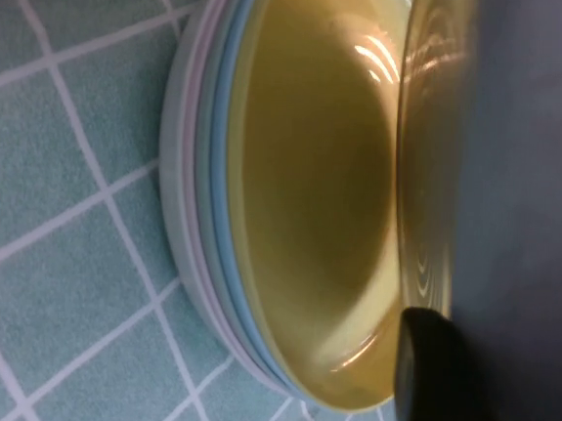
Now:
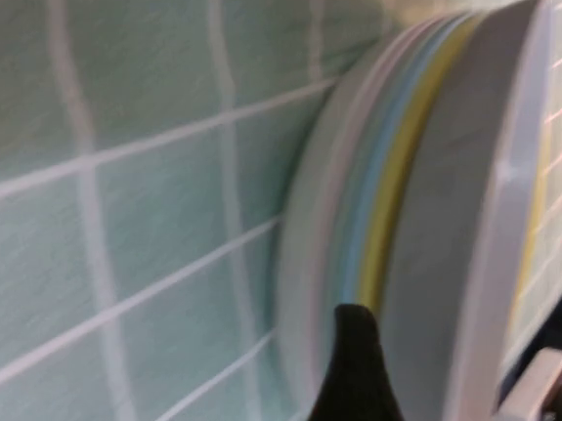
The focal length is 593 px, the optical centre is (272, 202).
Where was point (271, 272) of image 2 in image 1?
[160, 217]
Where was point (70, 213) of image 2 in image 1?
out of view
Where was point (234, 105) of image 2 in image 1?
[64, 43]
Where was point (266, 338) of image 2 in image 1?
[171, 287]
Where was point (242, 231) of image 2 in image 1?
[110, 179]
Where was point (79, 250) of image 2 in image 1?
out of view
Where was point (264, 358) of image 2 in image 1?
[172, 308]
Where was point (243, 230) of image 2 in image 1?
[111, 177]
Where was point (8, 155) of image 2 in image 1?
out of view
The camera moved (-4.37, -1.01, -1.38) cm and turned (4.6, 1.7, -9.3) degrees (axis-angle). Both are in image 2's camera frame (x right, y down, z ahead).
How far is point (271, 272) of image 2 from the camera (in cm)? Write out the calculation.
In image 1: (160, 217)
Lens distortion: small
Corrected for the turn = (160, 217) rotated by (-4.6, -1.7, 9.3) degrees = (136, 245)
Shift in x = 136 − 271 = -135 px
Pixels from centre = 136 − 272 = -136 px
Depth = (focal length × move right − pixels from centre × move ahead) ÷ shift = (593 × (-4.37) − (-136) × (-1.38)) ÷ (-135) = (-2591.41 − 187.68) ÷ (-135) = -2779.09 ÷ (-135) = 20.6 cm
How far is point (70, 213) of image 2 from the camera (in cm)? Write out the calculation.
In image 1: out of view, so can't triangulate
Depth ≈ 14.0 cm
